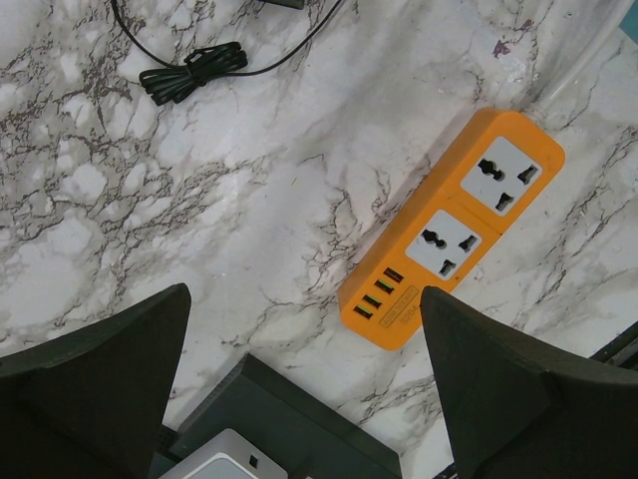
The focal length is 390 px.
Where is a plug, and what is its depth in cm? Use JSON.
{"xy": [501, 160], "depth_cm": 21.2}
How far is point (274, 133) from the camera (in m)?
0.241
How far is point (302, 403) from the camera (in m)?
0.295
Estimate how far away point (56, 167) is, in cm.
25.3
